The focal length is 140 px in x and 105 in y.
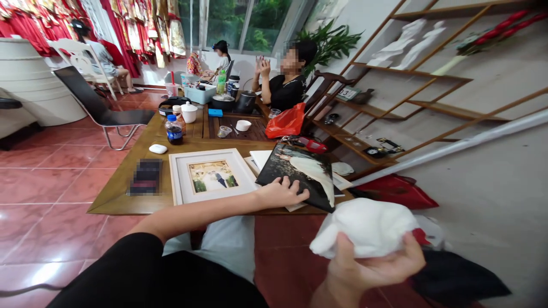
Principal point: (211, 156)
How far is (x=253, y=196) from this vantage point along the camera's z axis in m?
0.30

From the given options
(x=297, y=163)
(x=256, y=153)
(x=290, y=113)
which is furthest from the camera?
(x=290, y=113)

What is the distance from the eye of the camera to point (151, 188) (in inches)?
16.35

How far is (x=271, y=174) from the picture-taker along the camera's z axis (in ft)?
1.34

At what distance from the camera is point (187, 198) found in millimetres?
371

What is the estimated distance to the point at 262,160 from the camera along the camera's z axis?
50.8 centimetres

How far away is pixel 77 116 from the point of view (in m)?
1.88

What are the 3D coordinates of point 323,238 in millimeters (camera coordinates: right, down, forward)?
(185, 179, 226)

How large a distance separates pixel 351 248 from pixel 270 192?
15.0 cm

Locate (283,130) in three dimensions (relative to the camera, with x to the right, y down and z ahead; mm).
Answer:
(370, -187, 709)

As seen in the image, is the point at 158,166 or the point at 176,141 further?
the point at 176,141

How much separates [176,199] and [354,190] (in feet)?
6.06

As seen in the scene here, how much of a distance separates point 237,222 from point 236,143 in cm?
41.6

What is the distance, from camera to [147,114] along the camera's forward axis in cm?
167.9

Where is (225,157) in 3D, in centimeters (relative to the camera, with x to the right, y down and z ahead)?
(5.2, -0.1, 50.6)

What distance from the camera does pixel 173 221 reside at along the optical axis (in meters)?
0.24

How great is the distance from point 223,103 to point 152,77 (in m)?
3.29

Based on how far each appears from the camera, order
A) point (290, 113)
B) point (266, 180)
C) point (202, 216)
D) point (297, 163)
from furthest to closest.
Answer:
point (290, 113) > point (297, 163) > point (266, 180) > point (202, 216)

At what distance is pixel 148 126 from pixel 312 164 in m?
0.73

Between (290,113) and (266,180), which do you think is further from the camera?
(290,113)

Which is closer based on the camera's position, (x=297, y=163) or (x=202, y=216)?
(x=202, y=216)

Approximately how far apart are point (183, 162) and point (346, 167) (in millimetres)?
1923

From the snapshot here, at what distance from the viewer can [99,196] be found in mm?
375
